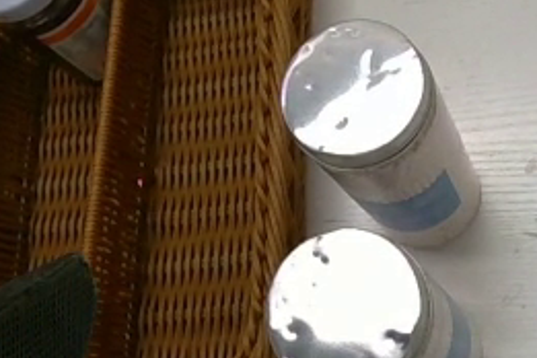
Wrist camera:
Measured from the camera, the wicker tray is 47.9 centimeters away.
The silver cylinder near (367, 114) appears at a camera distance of 30.0 centimeters.
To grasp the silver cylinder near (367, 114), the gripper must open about 5.4 centimeters.
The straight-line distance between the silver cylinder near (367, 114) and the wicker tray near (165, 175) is 21.6 centimeters.
